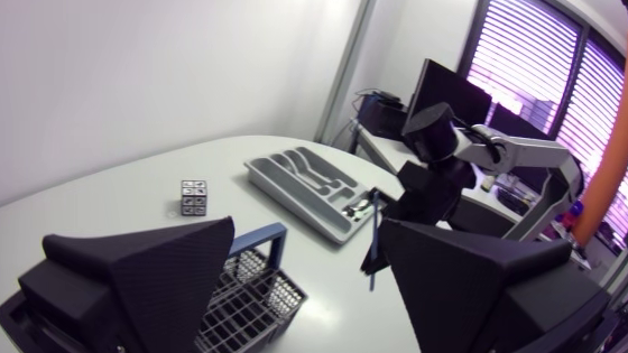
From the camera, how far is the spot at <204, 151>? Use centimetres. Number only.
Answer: 79.4
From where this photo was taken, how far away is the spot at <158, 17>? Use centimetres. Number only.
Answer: 46.8
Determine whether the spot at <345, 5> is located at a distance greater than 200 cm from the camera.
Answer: No
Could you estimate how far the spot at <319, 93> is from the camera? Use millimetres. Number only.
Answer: 1374
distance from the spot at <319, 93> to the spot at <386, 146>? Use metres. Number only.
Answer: 0.487
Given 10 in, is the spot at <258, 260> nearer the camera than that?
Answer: No
